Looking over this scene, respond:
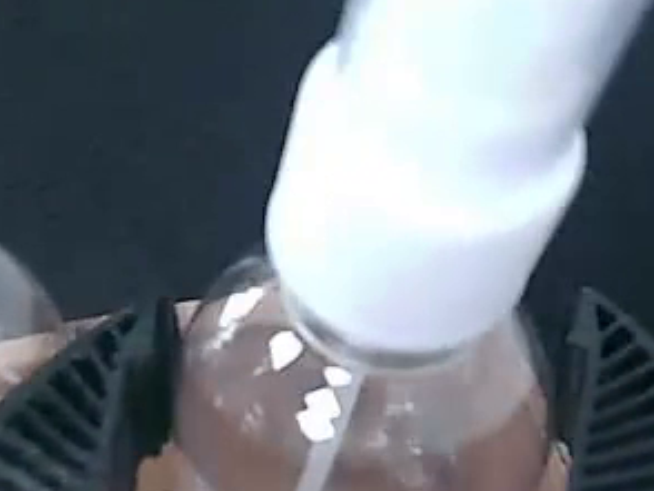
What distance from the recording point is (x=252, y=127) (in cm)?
24.5

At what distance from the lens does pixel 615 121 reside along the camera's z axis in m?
0.246

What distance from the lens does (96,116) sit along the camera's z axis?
24.6 centimetres

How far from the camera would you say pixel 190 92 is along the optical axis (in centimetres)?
25.2

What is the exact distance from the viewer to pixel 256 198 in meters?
0.231

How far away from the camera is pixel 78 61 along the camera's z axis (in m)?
0.258

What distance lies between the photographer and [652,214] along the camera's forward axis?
0.227 meters

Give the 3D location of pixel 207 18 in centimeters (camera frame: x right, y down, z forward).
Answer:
(-3.2, -6.1, 26.7)

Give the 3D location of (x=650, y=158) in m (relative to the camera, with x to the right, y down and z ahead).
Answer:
(0.076, -0.020, 0.238)

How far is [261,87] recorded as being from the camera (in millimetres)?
253

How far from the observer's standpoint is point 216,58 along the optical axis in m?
0.259

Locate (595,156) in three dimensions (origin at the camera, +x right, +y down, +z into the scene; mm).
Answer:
(63, -21, 239)
